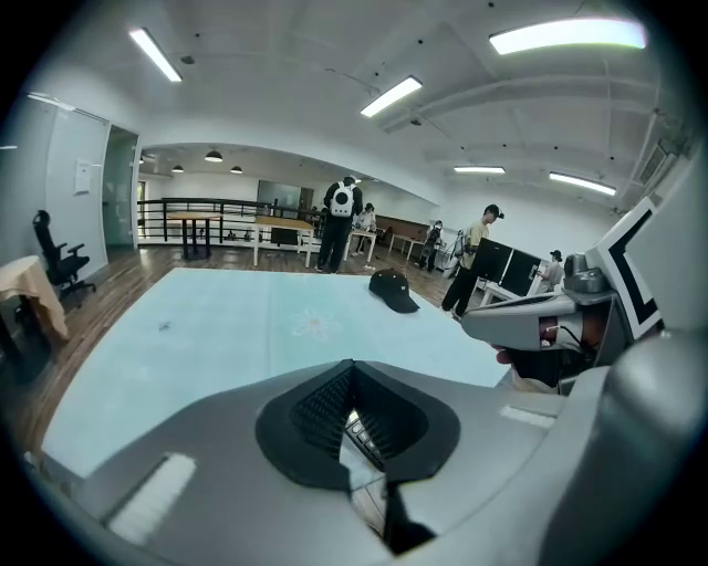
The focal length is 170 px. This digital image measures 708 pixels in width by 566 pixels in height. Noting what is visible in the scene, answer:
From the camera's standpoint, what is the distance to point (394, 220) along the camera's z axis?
658.9cm

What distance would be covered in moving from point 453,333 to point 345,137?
422.1 centimetres

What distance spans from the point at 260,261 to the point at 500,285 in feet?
11.77

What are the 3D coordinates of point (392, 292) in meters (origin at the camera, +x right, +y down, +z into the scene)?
(0.169, 0.055, 0.695)

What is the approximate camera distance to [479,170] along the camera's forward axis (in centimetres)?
271.8

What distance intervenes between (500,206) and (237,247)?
6527mm

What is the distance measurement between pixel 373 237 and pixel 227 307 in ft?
13.31

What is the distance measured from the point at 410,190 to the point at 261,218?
396.9 cm

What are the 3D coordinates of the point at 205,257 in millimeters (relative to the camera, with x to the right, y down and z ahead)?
(-2503, -384, 2278)

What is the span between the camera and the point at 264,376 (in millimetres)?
283

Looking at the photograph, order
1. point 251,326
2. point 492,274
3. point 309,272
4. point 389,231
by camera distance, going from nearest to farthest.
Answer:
point 251,326
point 492,274
point 309,272
point 389,231

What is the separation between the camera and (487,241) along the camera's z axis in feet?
5.31

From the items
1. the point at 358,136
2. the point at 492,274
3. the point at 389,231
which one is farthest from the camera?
the point at 389,231

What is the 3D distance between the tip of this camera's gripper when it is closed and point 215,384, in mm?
324

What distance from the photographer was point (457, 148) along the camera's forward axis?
2991 mm

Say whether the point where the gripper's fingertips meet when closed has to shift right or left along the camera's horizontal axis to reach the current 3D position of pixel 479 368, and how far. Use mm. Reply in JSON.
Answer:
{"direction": "right", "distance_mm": 379}

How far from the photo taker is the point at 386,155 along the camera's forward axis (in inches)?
141.48

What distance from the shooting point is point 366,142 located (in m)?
3.26

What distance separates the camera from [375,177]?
376.1 cm

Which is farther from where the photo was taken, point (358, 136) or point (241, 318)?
point (358, 136)

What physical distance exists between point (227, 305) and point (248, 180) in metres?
7.66

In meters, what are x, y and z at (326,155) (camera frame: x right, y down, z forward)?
(-0.551, -2.686, 3.084)

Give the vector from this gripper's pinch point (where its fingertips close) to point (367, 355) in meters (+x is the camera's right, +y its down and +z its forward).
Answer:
(0.031, 0.142, 0.293)

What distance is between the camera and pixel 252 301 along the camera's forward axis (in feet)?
1.65

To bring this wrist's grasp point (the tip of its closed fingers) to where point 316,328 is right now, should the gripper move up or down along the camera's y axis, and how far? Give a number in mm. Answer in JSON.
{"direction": "down", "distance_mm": 88}

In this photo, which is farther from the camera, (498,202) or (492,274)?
(498,202)

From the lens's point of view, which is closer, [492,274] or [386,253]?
[492,274]
